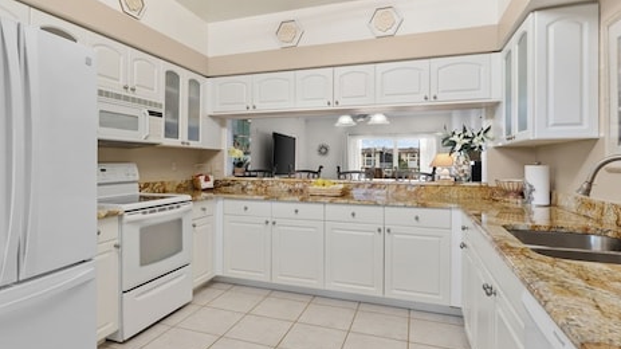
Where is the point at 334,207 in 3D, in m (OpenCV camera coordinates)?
(0.19, 0.27, 3.01)

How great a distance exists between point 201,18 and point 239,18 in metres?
0.38

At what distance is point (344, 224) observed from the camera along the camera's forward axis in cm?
299

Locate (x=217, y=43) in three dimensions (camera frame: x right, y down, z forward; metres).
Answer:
(-0.98, -1.36, 3.57)

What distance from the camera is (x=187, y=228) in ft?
9.09

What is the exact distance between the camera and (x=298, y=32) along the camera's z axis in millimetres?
3342

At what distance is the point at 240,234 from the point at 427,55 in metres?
2.26

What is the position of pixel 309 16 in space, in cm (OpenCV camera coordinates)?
(-3, -150, 333)

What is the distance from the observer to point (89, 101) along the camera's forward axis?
1585mm

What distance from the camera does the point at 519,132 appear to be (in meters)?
2.40

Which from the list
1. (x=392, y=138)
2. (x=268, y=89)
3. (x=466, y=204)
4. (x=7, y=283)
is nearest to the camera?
(x=7, y=283)

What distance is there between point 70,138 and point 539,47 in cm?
252

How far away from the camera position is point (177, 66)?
3102 mm

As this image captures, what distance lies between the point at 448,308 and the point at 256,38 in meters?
2.93

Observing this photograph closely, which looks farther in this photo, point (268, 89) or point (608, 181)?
point (268, 89)

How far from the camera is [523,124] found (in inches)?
91.6

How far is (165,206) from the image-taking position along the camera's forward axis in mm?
2475

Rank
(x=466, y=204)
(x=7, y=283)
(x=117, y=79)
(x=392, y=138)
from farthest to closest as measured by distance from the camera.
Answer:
(x=392, y=138) > (x=466, y=204) > (x=117, y=79) > (x=7, y=283)

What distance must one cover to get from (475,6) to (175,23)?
8.45 feet

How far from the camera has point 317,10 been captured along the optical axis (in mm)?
3321

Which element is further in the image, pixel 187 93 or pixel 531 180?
pixel 187 93

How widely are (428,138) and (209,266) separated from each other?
4.60m

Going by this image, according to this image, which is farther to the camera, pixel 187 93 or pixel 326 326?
pixel 187 93
